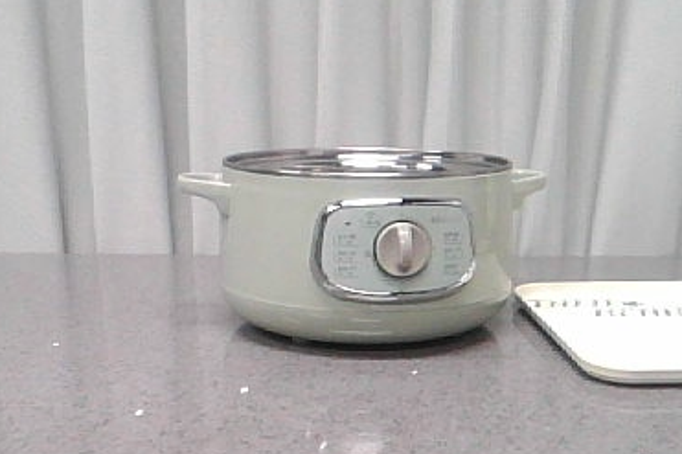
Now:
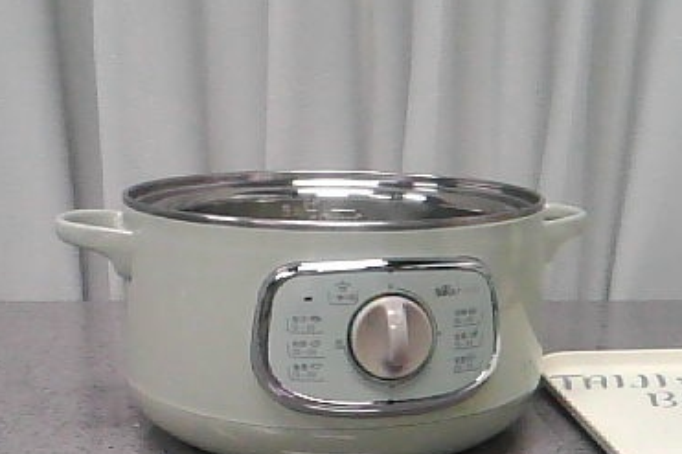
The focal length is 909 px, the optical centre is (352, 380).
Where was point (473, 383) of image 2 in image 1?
[457, 282]
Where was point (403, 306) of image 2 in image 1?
[410, 228]
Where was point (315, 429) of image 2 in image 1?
[351, 312]
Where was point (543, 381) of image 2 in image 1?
[518, 300]
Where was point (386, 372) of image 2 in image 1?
[398, 272]
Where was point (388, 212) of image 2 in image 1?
[403, 172]
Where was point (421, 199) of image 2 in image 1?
[429, 167]
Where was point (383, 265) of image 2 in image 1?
[397, 202]
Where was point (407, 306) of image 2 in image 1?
[412, 228]
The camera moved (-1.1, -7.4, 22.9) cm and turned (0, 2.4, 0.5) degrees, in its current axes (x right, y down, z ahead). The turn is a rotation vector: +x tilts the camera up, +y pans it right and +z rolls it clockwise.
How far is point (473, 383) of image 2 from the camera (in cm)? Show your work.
Match in image 1: (457, 282)
Lens distortion: small
With the camera's turn undone = (457, 282) rotated by (0, -2.4, -0.5) degrees = (418, 282)
Disparity in y = 282 - 383 = -101 px
Pixels from centre = 282 - 380 = -98 px
Depth = (focal length × move down - pixels from centre × move ahead) / disparity = (909 × (-7.4) - (-98) × 22.9) / (-101) = (-6726.6 - (-2244.2)) / (-101) = -4482.4 / (-101) = 44.4 cm
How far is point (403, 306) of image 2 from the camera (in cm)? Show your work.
Match in image 1: (410, 228)
Lens distortion: small
With the camera's turn undone = (410, 228) rotated by (0, -2.4, -0.5) degrees = (371, 228)
Disparity in y = 228 - 306 = -78 px
Pixels from centre = 228 - 380 = -152 px
Depth = (focal length × move down - pixels from centre × move ahead) / disparity = (909 × (-7.4) - (-152) × 22.9) / (-78) = (-6726.6 - (-3480.8)) / (-78) = -3245.8 / (-78) = 41.6 cm
